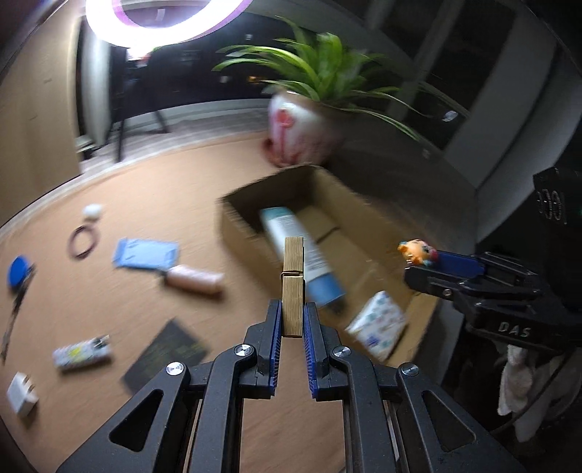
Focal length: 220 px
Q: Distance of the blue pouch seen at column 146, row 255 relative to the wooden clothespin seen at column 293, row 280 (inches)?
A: 7.7
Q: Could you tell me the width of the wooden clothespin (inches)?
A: 0.5
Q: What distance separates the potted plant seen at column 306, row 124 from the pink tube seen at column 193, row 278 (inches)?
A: 10.9
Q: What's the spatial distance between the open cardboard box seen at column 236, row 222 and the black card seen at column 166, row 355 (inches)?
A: 5.9
